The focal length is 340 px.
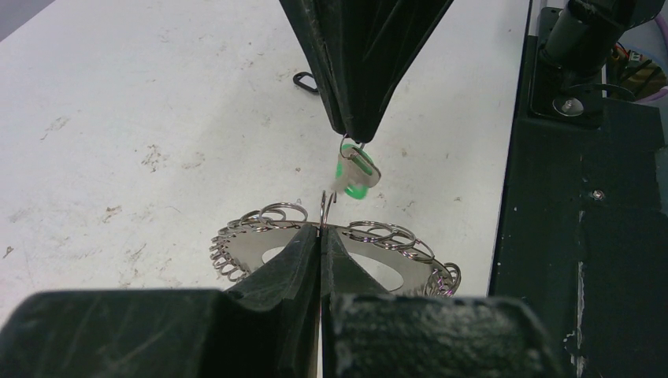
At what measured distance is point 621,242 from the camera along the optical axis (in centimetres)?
28.5

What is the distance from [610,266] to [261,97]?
0.38 m

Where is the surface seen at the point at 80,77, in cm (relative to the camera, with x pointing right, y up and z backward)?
(-32.9, 15.2, -44.1)

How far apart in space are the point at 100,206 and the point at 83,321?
36.8cm

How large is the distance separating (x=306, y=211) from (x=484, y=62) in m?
0.29

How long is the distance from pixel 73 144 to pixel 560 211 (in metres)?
0.51

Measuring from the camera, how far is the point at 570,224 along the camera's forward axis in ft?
0.97

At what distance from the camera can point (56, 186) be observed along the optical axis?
1.155ft

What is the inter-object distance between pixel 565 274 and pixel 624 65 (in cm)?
30.0

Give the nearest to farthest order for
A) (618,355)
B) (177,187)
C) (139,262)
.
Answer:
(618,355), (139,262), (177,187)

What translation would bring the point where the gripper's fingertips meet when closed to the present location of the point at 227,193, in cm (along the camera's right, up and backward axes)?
(-9.8, 1.7, -18.5)

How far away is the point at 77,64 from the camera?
45.5 cm

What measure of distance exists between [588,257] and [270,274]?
300 mm

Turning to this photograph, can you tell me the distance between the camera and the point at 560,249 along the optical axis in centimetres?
28.6

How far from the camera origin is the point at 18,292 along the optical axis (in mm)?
295

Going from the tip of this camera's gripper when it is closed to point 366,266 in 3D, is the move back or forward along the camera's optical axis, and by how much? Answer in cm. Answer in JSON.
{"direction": "forward", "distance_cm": 14.0}

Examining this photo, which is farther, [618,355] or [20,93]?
[20,93]

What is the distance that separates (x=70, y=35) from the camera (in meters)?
0.49

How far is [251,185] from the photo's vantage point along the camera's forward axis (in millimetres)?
338

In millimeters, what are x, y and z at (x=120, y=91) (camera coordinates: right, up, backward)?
(-264, 127, -422)

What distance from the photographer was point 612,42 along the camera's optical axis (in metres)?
0.35

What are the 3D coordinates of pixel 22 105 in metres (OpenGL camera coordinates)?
(-0.386, 0.110, -0.420)

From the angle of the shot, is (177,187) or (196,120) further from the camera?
(196,120)

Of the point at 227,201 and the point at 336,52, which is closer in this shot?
the point at 336,52

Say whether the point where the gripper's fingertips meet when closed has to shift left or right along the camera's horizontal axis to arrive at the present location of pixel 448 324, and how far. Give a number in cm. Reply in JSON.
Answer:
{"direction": "right", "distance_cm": 1.6}

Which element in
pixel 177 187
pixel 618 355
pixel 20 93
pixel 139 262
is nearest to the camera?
pixel 618 355

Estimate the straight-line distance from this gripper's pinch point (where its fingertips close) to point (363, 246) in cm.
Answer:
2.0
